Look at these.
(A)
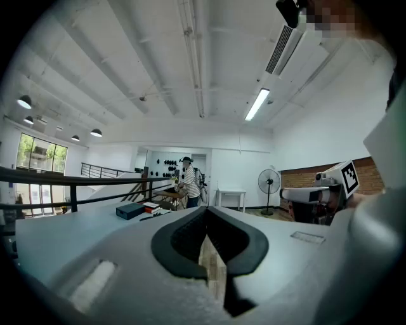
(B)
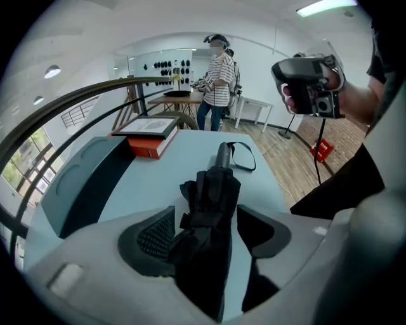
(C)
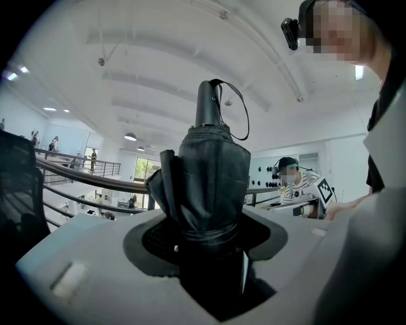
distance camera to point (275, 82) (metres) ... 1.8
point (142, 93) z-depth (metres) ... 2.8
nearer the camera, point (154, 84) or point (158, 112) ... point (154, 84)
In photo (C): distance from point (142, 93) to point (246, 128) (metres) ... 4.4
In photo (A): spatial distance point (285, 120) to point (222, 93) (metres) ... 2.5
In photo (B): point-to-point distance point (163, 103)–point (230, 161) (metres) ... 1.1
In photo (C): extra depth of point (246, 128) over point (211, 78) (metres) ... 1.6
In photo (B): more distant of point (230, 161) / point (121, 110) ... point (121, 110)
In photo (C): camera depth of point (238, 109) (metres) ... 3.3
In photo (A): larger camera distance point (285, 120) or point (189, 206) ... point (285, 120)
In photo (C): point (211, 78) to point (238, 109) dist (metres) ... 1.6
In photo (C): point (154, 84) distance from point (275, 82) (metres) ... 3.7
